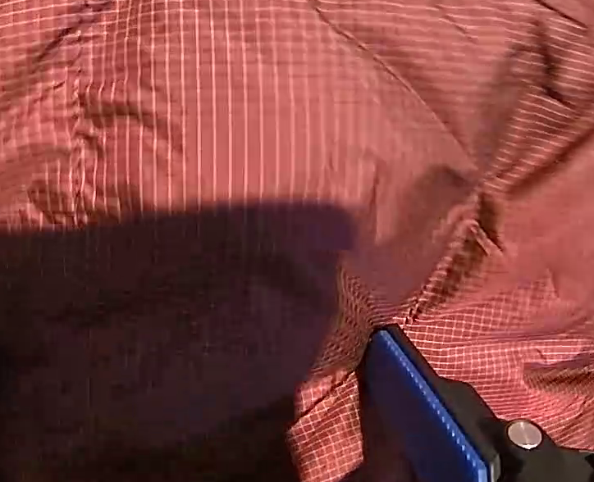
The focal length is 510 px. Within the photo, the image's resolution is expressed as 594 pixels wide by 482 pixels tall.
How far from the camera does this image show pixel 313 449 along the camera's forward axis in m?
0.115

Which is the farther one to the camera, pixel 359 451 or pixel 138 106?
pixel 359 451

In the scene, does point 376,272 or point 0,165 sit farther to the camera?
point 376,272

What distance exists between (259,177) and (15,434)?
7.9cm

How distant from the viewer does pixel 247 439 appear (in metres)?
0.111

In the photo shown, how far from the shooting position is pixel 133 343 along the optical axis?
0.100 meters

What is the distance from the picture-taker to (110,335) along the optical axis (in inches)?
3.92

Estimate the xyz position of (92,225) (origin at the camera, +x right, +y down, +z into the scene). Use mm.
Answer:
(-42, -3, 99)

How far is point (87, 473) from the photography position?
99 millimetres

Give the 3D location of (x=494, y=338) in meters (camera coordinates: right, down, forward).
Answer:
(0.056, 0.027, 0.131)

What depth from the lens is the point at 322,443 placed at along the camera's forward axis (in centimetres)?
11.6

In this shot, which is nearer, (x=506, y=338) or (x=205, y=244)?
(x=205, y=244)

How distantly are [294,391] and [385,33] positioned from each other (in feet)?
0.281

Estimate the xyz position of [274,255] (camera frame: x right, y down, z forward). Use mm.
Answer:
(-5, 3, 106)

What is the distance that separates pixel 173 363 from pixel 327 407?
4.0cm

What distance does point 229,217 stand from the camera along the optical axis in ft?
0.338

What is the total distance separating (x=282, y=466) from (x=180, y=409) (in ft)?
0.097

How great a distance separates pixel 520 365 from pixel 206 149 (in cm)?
10.6

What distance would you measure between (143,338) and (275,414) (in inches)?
1.42

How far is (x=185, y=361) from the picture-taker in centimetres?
10.2

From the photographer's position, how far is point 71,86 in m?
0.095
